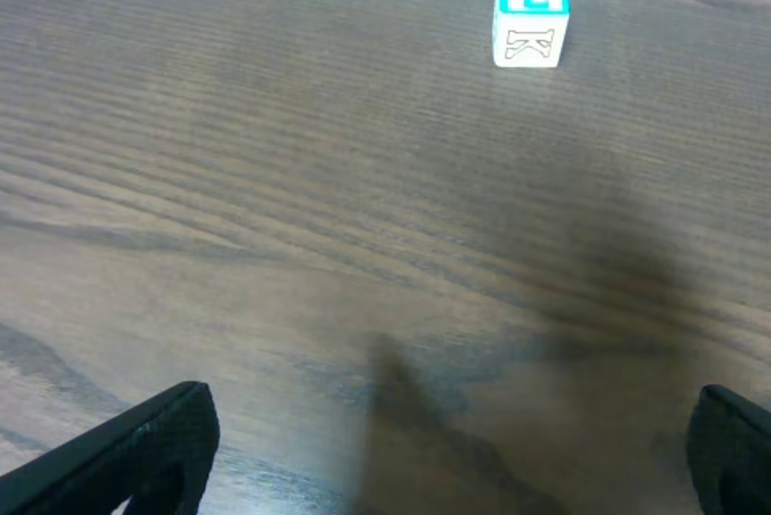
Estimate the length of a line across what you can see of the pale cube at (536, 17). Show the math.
True span ~ 3.0 cm
Edge pixels: (494, 17), (567, 17)
Span in the image = 567 - 494 = 73 px
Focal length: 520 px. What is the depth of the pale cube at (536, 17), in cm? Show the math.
Depth = focal length * true span / span in the image = 520 * 3.0 / 73 = 21.4 cm
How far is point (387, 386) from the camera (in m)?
0.172
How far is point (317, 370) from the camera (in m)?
0.175
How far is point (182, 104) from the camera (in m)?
0.228
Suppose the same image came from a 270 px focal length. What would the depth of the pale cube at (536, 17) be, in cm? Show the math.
Depth = focal length * true span / span in the image = 270 * 3.0 / 73 = 11.1 cm
